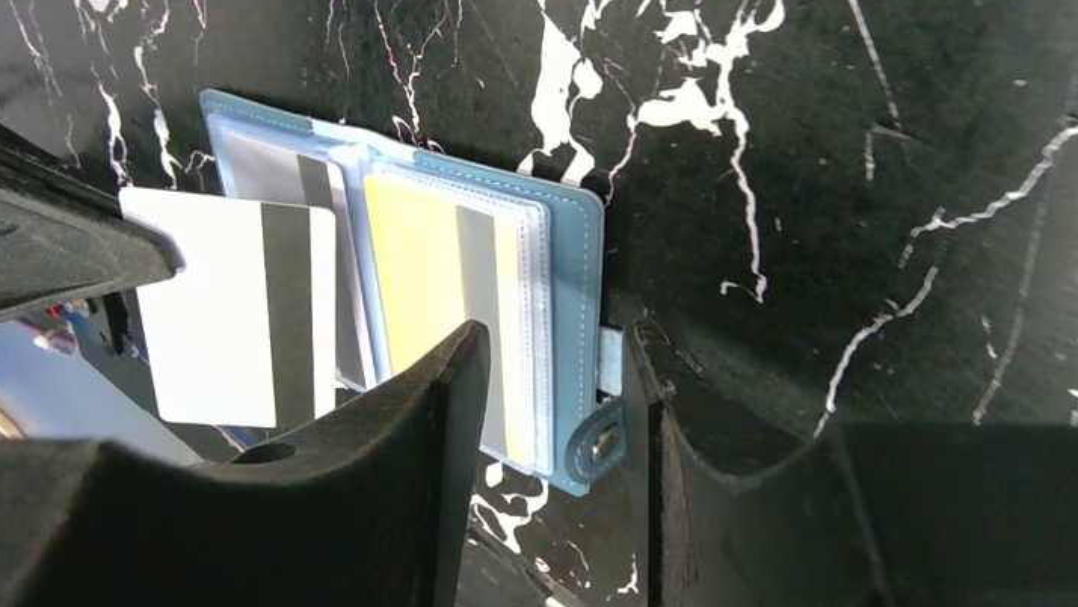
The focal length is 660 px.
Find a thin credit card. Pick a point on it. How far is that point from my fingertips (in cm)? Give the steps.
Where the fingertips would meet: pixel (550, 335), depth ≈ 14.9 cm
Thin credit card: pixel (239, 317), depth ≈ 18.8 cm
Forward = object depth − fingertip depth = 18.8 − 14.9 = 3.9 cm
Right of the fingertips ≈ -9.2 cm
Down from the fingertips ≈ 0.0 cm
Distance = √(forward² + right² + down²) = √(3.9² + (-9.2)² + 0.0²) = 10.0 cm
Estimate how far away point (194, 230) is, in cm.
17.3
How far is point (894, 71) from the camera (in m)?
0.118
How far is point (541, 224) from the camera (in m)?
0.161
